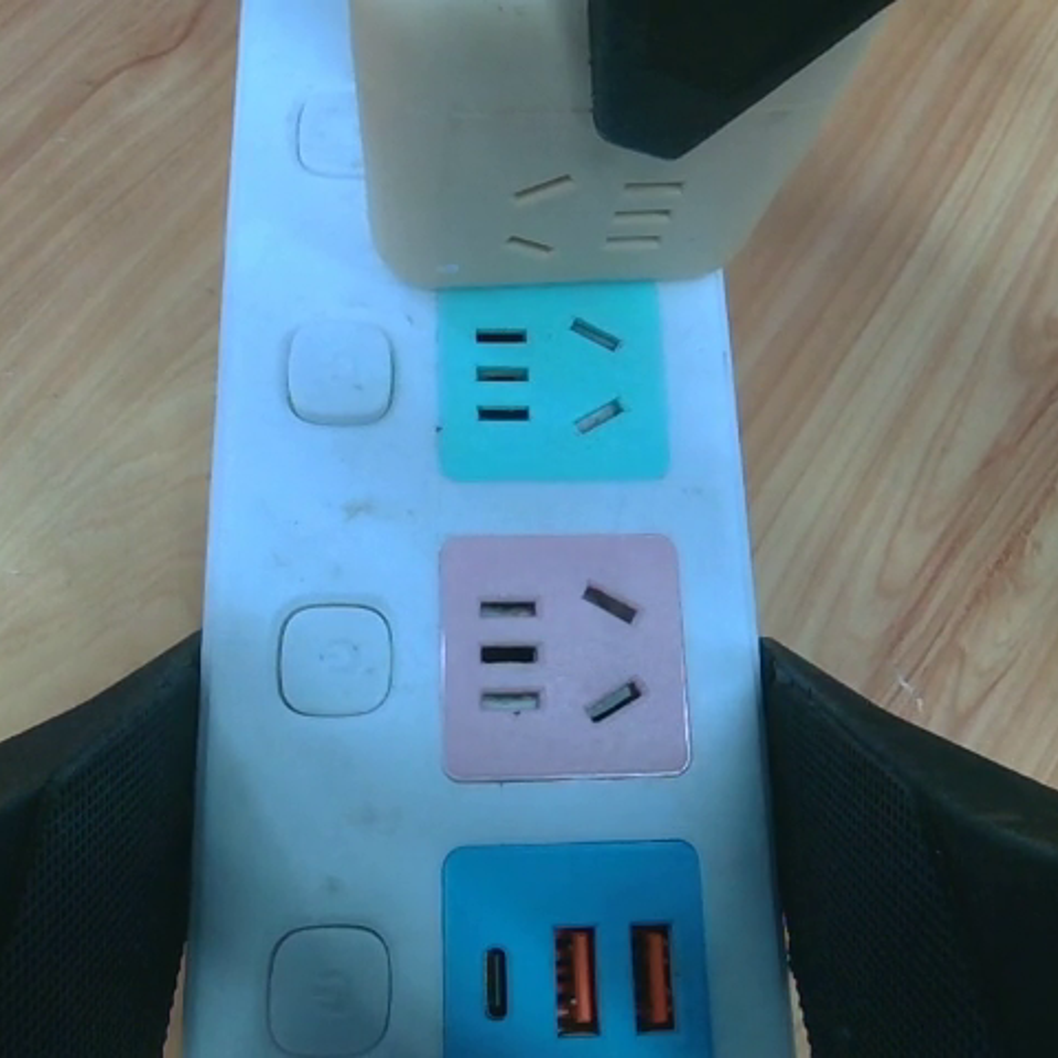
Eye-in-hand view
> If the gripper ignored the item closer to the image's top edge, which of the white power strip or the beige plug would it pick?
the white power strip
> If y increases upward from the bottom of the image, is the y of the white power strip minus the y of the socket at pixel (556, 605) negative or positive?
negative
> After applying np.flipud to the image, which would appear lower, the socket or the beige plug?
the beige plug
